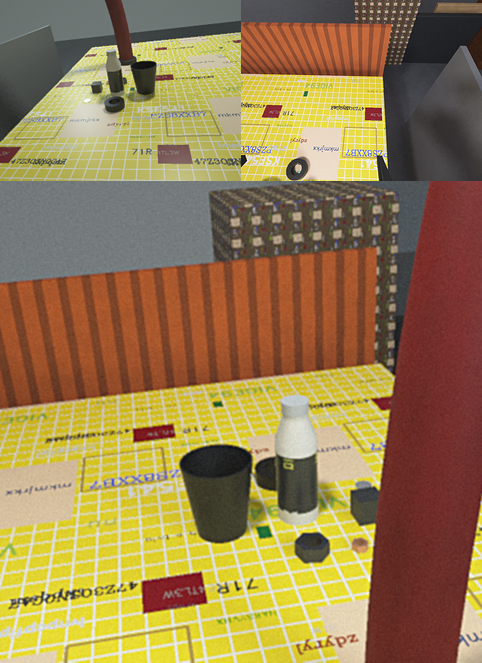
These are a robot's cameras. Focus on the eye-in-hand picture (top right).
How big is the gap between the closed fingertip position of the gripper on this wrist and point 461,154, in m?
0.541

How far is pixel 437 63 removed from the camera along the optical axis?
1.546 meters

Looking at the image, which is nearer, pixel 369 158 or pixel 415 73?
pixel 369 158

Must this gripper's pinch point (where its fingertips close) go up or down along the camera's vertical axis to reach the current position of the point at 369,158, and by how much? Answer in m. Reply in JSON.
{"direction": "down", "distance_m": 0.163}

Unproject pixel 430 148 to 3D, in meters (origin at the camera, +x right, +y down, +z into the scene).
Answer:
(0.328, 0.274, 0.710)

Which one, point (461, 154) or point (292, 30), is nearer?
point (461, 154)

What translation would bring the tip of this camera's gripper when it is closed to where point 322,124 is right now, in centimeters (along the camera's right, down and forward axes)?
(-10.0, 7.0, 41.5)

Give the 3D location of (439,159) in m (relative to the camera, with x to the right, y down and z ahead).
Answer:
(0.326, 0.290, 0.623)

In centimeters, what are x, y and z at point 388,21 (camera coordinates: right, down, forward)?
(20.4, -52.4, 112.6)

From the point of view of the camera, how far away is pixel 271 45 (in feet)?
1.945

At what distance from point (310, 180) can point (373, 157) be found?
197 mm

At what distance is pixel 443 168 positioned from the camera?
0.586m

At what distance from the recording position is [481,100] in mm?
404

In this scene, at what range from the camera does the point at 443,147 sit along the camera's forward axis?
590 millimetres

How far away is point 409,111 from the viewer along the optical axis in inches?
49.83

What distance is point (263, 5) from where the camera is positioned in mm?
2178

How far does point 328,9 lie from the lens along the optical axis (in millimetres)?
2102

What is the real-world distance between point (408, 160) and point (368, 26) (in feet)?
3.125

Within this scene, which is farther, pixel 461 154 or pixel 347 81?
pixel 347 81

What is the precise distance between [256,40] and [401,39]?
104.4 centimetres

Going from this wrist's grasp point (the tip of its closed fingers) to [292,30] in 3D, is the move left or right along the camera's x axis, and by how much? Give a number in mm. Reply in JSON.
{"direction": "left", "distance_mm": 207}

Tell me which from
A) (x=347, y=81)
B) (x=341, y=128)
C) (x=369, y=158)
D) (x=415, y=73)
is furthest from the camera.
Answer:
(x=415, y=73)

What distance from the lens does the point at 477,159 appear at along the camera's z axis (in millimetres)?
416

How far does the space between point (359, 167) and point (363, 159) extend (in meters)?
0.026

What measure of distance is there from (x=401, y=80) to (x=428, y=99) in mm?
714

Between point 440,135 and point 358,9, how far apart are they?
946 millimetres

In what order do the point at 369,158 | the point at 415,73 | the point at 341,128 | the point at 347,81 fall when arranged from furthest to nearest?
the point at 415,73, the point at 347,81, the point at 341,128, the point at 369,158
